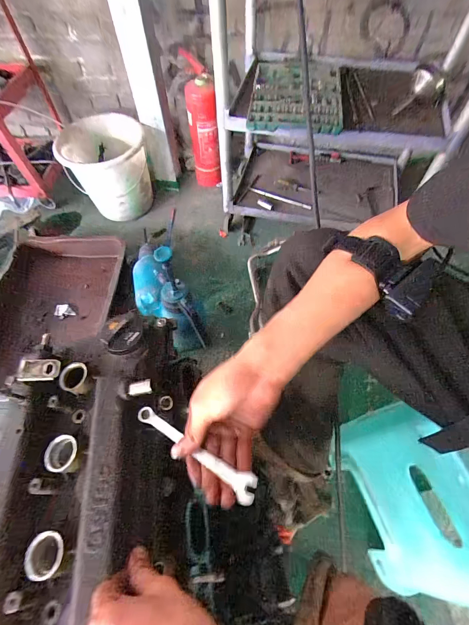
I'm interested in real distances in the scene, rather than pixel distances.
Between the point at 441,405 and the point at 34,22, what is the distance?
65.16 inches

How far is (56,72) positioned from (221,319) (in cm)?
114.0

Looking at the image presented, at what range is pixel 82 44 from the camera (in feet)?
3.545

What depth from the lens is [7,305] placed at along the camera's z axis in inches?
41.08

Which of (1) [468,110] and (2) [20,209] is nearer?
(1) [468,110]

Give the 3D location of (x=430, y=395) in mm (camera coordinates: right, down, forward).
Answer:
(232, 97, 360)

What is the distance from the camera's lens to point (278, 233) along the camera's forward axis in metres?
1.253

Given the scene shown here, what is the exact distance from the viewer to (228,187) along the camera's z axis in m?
1.165

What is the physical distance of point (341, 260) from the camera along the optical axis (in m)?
0.326

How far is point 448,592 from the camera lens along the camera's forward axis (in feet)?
1.713

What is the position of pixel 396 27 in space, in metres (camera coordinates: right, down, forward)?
(0.604, -1.064, 1.139)

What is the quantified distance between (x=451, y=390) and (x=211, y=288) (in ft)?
2.912

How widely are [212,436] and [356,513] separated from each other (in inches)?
26.90

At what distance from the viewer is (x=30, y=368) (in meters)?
0.334

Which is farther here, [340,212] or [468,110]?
[340,212]

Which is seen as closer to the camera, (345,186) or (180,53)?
(180,53)

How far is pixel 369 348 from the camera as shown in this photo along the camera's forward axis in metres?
0.382

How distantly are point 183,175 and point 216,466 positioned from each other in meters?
1.388

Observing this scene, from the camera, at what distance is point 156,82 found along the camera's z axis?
109.0 cm

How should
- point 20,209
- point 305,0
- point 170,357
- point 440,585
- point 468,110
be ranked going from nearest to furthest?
point 170,357 → point 440,585 → point 468,110 → point 305,0 → point 20,209

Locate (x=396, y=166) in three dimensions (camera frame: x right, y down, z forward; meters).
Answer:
(0.689, -0.621, 1.294)

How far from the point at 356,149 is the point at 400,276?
1.352m

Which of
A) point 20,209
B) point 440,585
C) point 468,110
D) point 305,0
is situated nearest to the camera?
point 440,585
